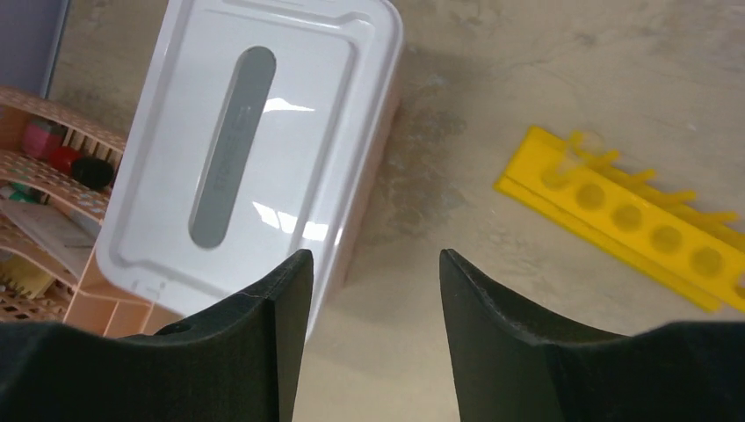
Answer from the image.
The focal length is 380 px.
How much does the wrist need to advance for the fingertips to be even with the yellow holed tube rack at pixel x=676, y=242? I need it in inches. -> 3.4 inches
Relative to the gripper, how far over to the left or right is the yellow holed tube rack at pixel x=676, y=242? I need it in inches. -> Right: 9.1 inches
